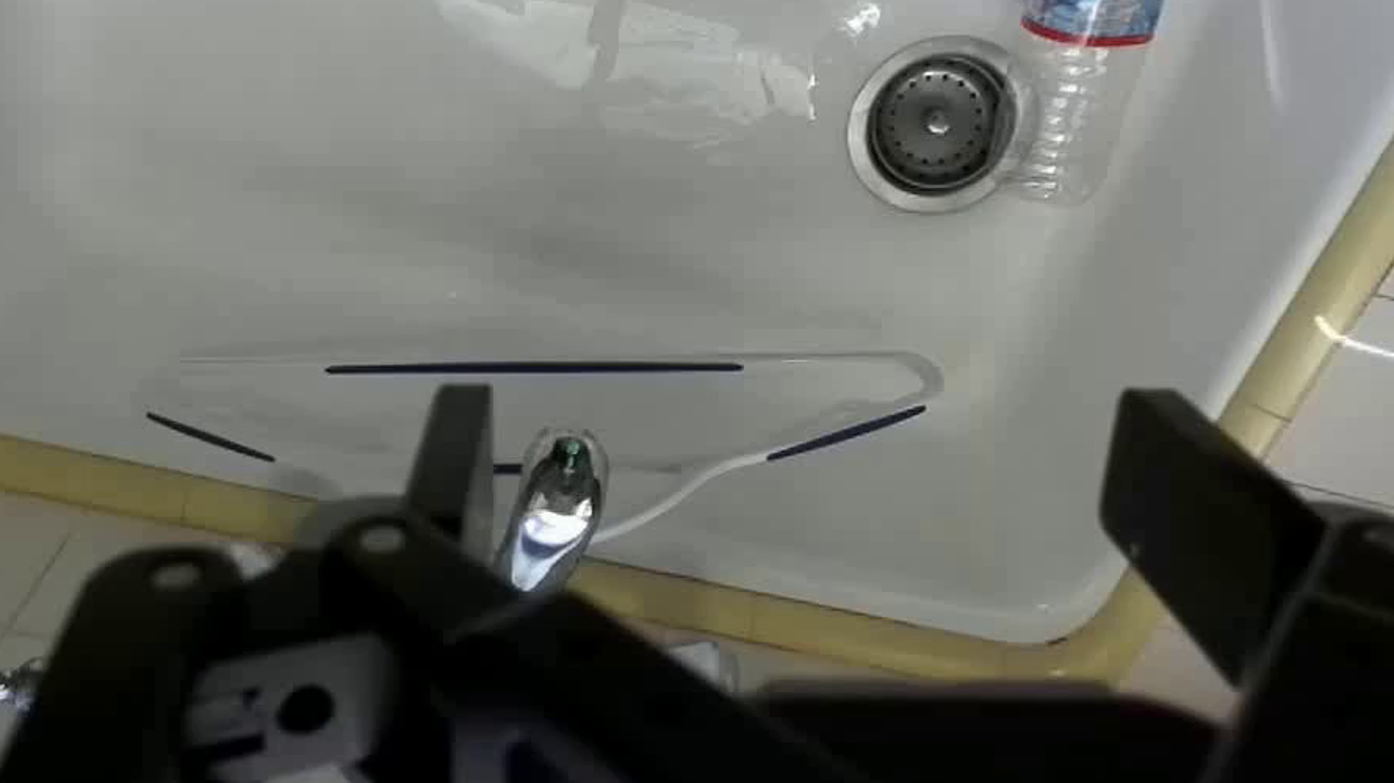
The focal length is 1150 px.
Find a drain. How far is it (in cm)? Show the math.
Pixel: (934, 118)
Edges: (911, 208), (956, 37)
Apparent size = √((956 - 911)² + (208 - 37)²) = 177 px
Actual size ≈ 10.8 cm
Distance = focal length × actual size / apparent size = 1150 × 10.8 / 177 = 70.2 cm
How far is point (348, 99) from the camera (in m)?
0.707
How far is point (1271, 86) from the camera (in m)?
0.580
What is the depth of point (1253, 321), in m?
0.573
